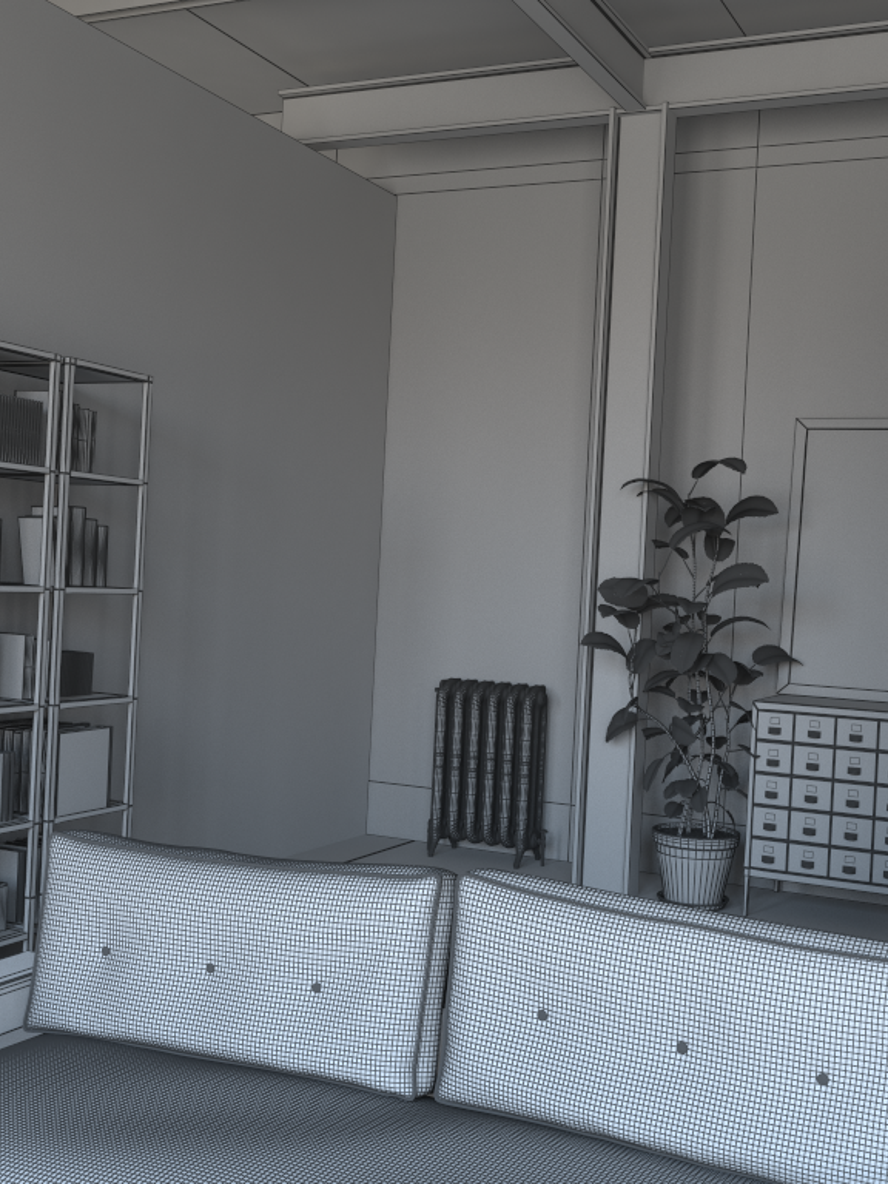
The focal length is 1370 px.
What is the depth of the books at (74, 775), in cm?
518.3
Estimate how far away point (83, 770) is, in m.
5.15
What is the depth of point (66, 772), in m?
5.21
